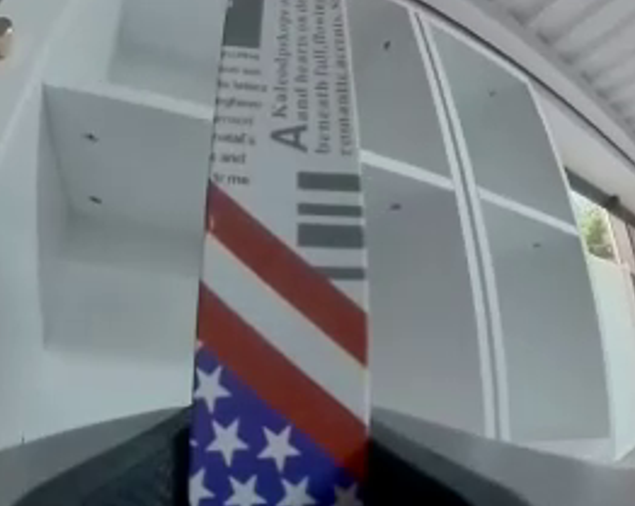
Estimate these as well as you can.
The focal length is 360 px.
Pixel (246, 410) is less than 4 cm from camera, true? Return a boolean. False
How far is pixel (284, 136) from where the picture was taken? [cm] Approximately 9.9 cm
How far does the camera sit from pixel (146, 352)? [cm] Approximately 39.6 cm
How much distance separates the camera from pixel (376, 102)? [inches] Approximately 20.5 in
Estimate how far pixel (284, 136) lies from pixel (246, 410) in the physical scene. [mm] Approximately 74 mm
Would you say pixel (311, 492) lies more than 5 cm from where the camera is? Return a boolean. True
